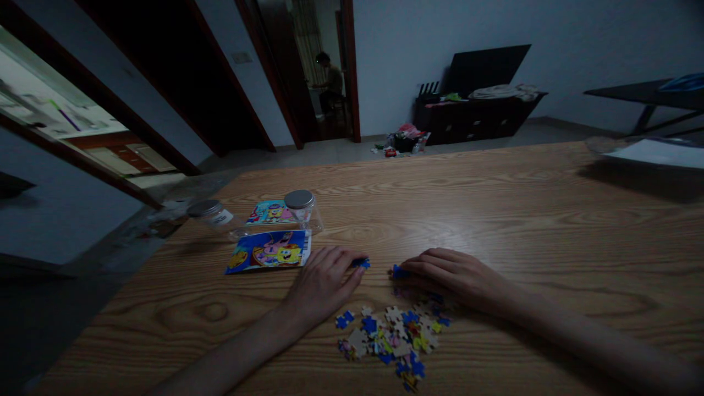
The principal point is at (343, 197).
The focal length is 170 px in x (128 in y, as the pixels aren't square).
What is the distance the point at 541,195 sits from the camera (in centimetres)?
39.6

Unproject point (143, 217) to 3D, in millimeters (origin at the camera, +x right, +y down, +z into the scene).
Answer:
(-2026, 269, 1728)

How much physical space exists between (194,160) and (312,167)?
2350 mm

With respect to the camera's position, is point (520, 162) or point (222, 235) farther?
point (520, 162)

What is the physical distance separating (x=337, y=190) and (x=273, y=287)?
1.081 ft

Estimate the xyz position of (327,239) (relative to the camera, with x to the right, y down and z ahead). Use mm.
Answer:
(-33, 119, 364)

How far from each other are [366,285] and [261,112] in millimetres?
2546

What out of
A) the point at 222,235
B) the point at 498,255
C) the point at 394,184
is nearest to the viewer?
the point at 498,255

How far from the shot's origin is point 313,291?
0.238 metres

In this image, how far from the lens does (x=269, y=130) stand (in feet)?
7.167

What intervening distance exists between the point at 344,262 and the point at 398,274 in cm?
9.5

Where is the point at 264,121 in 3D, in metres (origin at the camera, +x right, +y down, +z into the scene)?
(-0.967, -1.234, 2.105)

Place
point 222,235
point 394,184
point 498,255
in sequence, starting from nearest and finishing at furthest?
point 498,255 < point 222,235 < point 394,184

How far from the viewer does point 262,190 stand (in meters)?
0.542

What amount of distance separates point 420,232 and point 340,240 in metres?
0.167

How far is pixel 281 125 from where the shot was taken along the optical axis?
216.4 cm

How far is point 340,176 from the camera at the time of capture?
0.563 metres

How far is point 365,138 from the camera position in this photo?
2538mm

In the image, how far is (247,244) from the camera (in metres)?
0.362

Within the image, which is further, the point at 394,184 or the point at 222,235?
the point at 394,184

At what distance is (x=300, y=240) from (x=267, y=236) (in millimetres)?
75

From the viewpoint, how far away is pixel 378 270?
0.294 m
